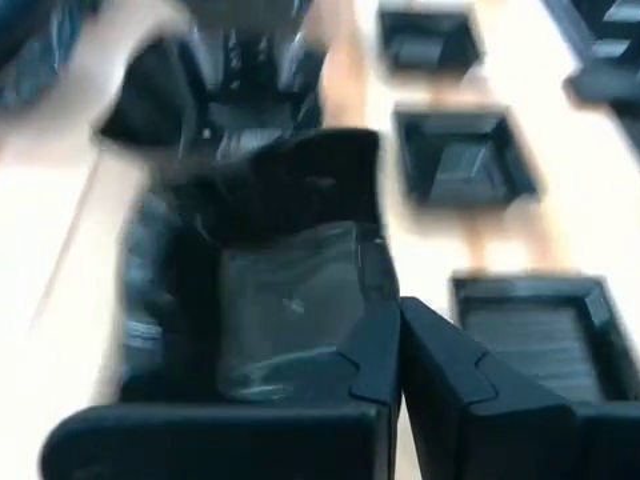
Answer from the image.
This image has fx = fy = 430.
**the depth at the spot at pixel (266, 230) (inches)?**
7.1 in

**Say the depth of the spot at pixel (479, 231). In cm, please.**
18.7 cm

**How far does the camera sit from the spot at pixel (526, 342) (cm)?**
15.1 cm

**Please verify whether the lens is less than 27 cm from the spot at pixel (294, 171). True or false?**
true

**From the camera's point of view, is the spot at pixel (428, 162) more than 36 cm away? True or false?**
false

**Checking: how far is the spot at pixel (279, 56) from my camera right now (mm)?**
235 mm

